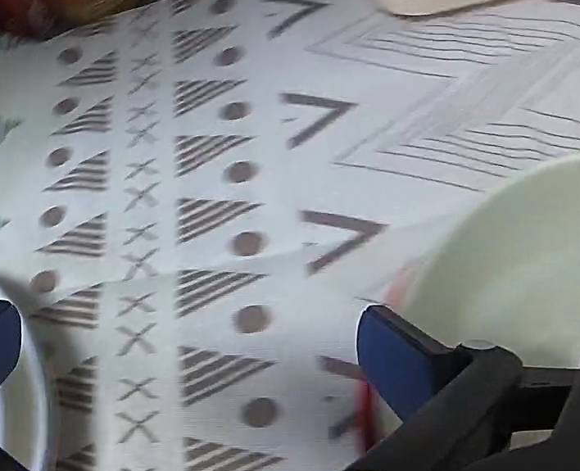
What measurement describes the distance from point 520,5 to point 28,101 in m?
0.35

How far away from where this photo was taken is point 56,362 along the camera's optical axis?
30.3 cm

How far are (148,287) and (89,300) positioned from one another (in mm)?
35

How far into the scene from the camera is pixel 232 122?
359 millimetres

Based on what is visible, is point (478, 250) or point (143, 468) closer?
point (478, 250)

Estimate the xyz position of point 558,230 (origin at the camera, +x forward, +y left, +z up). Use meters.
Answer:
(0.205, -0.097, 0.000)

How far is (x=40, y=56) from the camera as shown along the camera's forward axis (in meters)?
0.42

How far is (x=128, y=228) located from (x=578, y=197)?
239mm

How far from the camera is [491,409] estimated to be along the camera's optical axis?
0.266 ft

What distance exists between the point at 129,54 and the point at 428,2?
207 mm

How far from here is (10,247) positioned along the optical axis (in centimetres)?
34.9

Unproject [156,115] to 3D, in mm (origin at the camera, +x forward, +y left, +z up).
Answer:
(374, 83, 76)

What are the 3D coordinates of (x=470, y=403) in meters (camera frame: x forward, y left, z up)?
(0.081, -0.026, -0.024)

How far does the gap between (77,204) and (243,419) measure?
0.553ft

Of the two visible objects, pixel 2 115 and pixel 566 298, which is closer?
pixel 566 298

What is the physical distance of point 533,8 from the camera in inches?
13.69

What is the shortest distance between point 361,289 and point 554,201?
0.12m

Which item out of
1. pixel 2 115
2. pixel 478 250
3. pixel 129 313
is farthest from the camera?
pixel 2 115

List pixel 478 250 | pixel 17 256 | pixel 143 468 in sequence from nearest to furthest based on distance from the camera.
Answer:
1. pixel 478 250
2. pixel 143 468
3. pixel 17 256

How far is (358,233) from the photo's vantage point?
30.7cm

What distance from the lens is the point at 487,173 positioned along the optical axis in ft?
1.01

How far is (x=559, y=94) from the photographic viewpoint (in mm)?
317

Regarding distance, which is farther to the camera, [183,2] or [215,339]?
[183,2]
